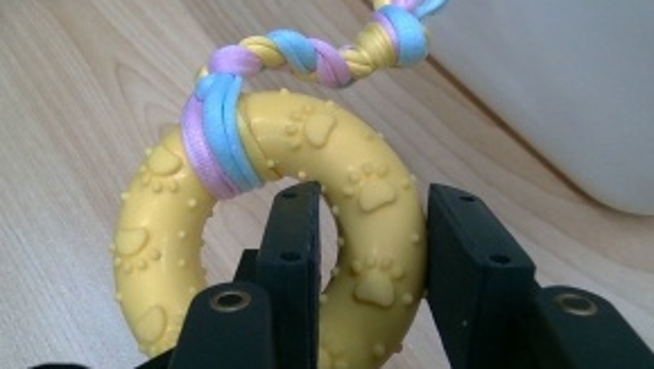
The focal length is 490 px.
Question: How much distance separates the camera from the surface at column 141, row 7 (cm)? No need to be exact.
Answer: Around 27 centimeters.

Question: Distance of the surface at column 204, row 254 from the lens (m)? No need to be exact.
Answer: Estimated at 0.20 meters.

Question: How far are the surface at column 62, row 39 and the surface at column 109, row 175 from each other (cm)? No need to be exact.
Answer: Roughly 9 centimeters.

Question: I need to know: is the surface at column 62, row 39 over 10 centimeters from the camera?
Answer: Yes.

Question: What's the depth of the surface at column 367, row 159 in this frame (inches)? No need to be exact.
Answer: Around 4 inches.

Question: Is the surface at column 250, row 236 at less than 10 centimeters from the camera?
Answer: No.

